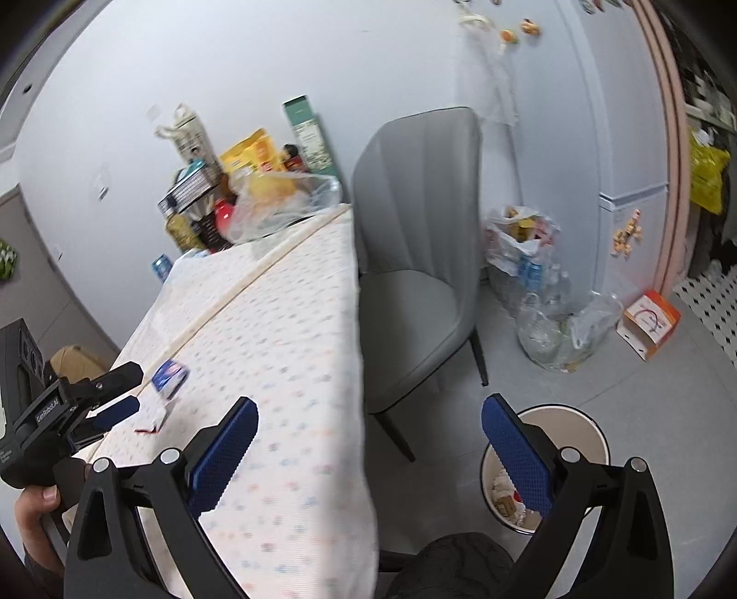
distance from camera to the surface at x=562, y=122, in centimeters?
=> I'd say 55.9 cm.
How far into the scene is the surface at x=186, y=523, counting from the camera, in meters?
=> 0.040 m, roughly.
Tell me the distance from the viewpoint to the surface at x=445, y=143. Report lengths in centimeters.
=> Roughly 53.5 cm.
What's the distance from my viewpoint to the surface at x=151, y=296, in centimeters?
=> About 123.9 cm from the camera.
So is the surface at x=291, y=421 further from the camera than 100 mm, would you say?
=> Yep.
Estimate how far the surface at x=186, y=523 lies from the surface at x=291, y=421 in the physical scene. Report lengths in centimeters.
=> Estimated: 19.5 cm.
